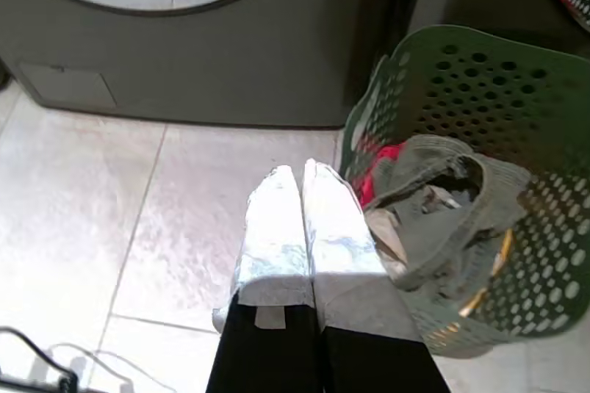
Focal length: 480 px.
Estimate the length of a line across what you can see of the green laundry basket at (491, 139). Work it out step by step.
Physical span ≈ 39.4 cm
Edges: (435, 26), (581, 318)
Span in pixels = √((581 − 435)² + (318 − 26)²) = 326 px
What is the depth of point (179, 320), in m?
0.776
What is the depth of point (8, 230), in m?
0.866
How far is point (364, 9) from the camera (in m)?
0.664
